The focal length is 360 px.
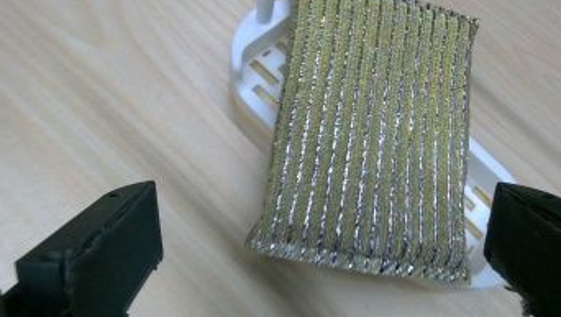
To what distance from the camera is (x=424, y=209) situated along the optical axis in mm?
142

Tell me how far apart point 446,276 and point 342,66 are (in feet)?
0.321

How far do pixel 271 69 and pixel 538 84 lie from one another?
0.172m

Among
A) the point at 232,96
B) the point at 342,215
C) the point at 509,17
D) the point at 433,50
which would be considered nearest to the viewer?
the point at 342,215

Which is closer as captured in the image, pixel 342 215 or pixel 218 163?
pixel 342 215

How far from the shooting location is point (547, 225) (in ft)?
0.225

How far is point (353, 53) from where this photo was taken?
161 millimetres

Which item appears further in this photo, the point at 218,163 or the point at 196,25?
the point at 196,25

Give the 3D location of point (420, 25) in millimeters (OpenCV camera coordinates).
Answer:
(65, -62, 165)

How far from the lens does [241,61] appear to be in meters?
0.170

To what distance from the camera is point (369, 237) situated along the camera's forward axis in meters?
0.136

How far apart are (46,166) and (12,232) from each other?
3.1 cm

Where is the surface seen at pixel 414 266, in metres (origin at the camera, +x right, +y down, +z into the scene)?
(0.051, 0.042, 0.134)

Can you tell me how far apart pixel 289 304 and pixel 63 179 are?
4.58 inches

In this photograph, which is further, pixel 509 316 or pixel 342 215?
pixel 509 316

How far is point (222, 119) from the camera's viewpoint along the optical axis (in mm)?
183

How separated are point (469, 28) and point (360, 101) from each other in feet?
0.221

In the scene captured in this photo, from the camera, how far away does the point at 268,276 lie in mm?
159

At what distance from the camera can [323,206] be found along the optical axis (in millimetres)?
139

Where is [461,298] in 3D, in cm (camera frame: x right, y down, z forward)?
(8.8, 6.8, 16.8)

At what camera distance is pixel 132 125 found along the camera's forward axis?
0.176 meters

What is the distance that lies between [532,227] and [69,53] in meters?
0.206

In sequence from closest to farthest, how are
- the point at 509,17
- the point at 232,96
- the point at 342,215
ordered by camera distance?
the point at 342,215
the point at 232,96
the point at 509,17
